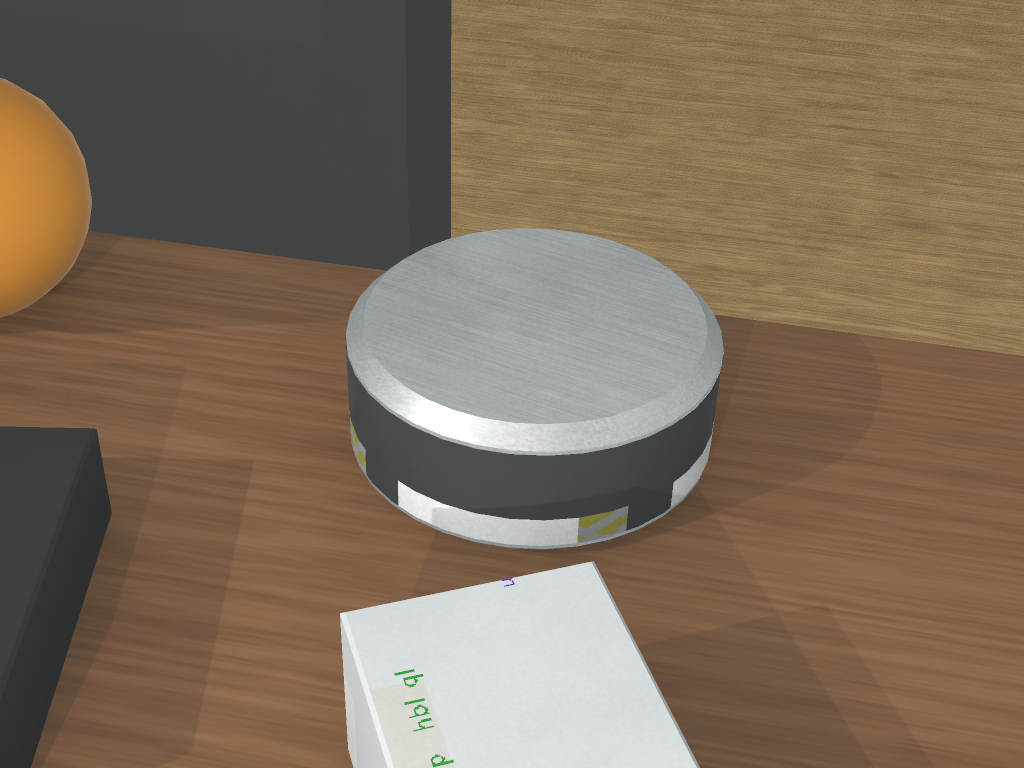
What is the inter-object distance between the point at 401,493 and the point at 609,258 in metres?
0.078

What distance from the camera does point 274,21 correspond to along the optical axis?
4.802ft

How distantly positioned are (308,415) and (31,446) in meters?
0.072

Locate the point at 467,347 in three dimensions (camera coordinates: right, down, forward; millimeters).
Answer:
(-10, -8, 325)

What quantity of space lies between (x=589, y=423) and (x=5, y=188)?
15.4 cm

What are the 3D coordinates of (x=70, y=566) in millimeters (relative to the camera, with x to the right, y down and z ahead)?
(-88, 36, 298)

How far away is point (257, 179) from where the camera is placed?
1.577 meters

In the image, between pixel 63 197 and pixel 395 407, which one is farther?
pixel 63 197

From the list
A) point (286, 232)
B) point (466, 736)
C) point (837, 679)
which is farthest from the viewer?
point (286, 232)

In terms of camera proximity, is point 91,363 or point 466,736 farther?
point 91,363

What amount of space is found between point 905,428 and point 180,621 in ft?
0.582

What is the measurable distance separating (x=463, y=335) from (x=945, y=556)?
0.381 feet

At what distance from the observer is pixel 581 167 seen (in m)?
2.014

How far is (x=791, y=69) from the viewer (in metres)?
2.278

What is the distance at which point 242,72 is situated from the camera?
59.23 inches

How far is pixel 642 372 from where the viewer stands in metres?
0.319

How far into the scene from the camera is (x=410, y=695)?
24.2cm

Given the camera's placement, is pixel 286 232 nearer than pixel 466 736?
No

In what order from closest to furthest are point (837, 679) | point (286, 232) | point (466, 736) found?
point (466, 736) → point (837, 679) → point (286, 232)

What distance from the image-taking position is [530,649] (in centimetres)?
25.1

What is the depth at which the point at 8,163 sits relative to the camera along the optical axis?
355mm

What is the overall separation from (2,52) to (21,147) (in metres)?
1.290

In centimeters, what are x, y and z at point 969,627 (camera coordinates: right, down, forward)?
(9.5, 5.1, 31.0)
